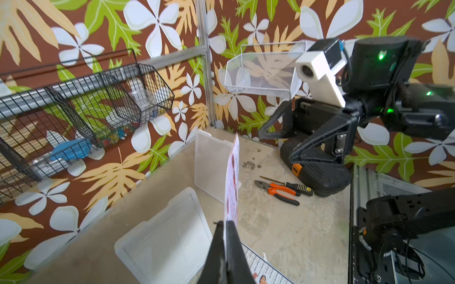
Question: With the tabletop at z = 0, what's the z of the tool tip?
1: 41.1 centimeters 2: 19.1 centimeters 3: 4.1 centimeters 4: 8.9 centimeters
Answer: 1

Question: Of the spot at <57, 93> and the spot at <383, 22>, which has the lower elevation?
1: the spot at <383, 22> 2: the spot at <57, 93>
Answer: 2

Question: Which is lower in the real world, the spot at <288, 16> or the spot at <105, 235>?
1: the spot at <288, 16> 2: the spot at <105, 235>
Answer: 2

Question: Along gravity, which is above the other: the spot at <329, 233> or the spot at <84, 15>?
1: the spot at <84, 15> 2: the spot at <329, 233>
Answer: 1

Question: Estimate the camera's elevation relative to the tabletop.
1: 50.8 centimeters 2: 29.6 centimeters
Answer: 1

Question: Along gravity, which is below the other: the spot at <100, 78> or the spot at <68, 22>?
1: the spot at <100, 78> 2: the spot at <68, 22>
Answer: 1

